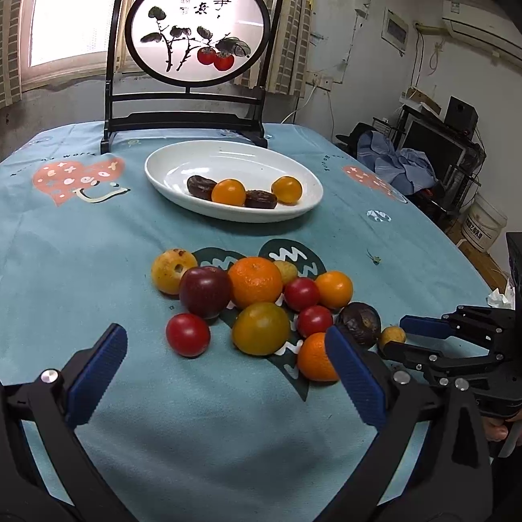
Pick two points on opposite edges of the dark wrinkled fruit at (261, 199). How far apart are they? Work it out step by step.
Actual size: about 3.8 cm
Edge pixels: (245, 198), (277, 200)
Size in pixels = sqrt((277 - 245)^2 + (200 - 198)^2) = 32 px
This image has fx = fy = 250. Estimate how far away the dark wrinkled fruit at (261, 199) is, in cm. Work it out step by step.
Distance = focal length * actual size / size in pixels = 250 * 3.8 / 32 = 29.7 cm
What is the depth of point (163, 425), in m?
0.122
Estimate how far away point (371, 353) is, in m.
0.079
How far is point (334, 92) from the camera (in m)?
1.088
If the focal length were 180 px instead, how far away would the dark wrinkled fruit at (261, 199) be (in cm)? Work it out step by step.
Distance = focal length * actual size / size in pixels = 180 * 3.8 / 32 = 21.4 cm
